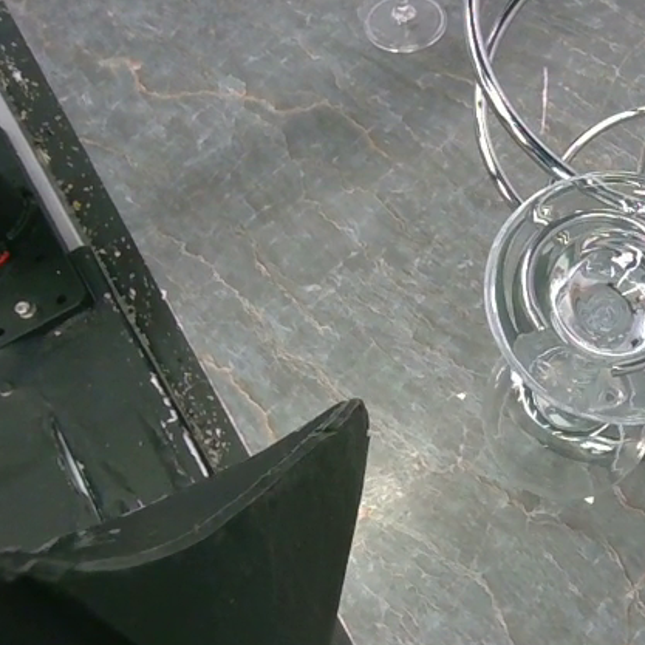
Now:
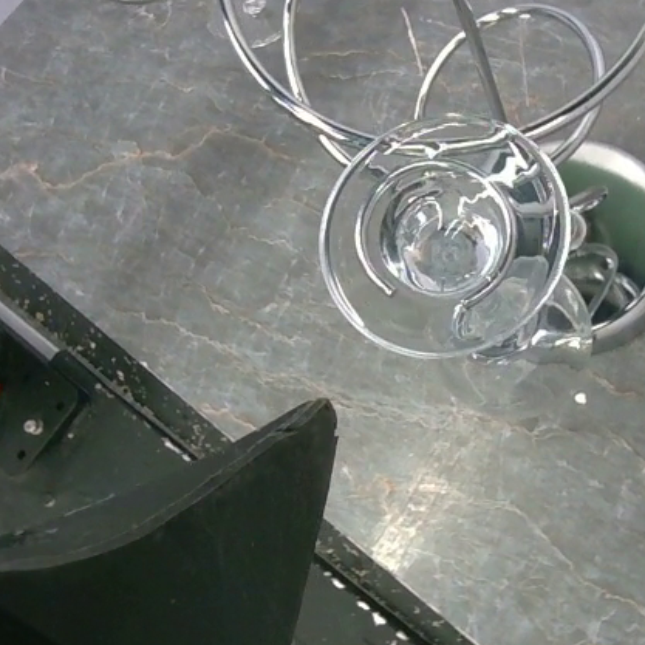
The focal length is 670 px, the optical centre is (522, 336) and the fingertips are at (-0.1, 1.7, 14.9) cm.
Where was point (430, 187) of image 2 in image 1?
[616, 241]
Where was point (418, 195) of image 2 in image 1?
[600, 243]
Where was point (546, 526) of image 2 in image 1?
[509, 614]
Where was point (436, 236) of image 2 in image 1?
[599, 289]
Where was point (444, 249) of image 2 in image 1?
[602, 305]
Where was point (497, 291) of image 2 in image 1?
out of view
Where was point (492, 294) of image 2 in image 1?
[643, 371]
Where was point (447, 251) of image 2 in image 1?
[605, 308]
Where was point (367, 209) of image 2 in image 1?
[546, 234]
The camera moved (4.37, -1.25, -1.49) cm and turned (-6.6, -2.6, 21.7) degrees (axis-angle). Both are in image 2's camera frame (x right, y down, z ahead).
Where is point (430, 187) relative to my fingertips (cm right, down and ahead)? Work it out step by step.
Match in image 1: (616, 241)
Lens distortion: small
With the camera's turn undone = (616, 241) rotated by (6.6, 2.6, -21.7) degrees = (591, 126)
Parallax in x = 591 - 430 = 161 px
Pixels from centre = 591 - 522 = 69 px
Depth = (focal length * move right - pixels from centre * move ahead) / parallax = (670 * 4.37 - 69 * (-1.49)) / 161 = (2927.9 - (-102.81)) / 161 = 3030.71 / 161 = 18.8 cm
Right of the camera = (x - centre x) * depth / focal length = (430 - 522) * 18.8 / 670 = -2.6 cm
Down from the camera = (y - centre y) * depth / focal length = (187 - 336) * 18.8 / 670 = -4.2 cm
Offset = (right, down, depth) - fingertips = (-2.6, -4.2, 18.8) - (-0.1, 1.7, 14.9) = (-2.5, -5.9, 3.9) cm
Between the fingers? no
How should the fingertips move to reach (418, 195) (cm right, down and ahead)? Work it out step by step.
Match in image 1: (600, 243)
Lens distortion: small
With the camera's turn undone = (600, 243) rotated by (6.6, 2.6, -21.7) degrees = (577, 135)
Parallax in x = 577 - 418 = 159 px
Pixels from centre = 577 - 522 = 55 px
Depth = (focal length * move right - pixels from centre * move ahead) / parallax = (670 * 4.37 - 55 * (-1.49)) / 159 = (2927.9 - (-81.95)) / 159 = 3009.85 / 159 = 18.9 cm
Right of the camera = (x - centre x) * depth / focal length = (418 - 522) * 18.9 / 670 = -2.9 cm
Down from the camera = (y - centre y) * depth / focal length = (195 - 336) * 18.9 / 670 = -4.0 cm
Offset = (right, down, depth) - fingertips = (-2.9, -4.0, 18.9) - (-0.1, 1.7, 14.9) = (-2.8, -5.7, 4.0) cm
Between the fingers? no
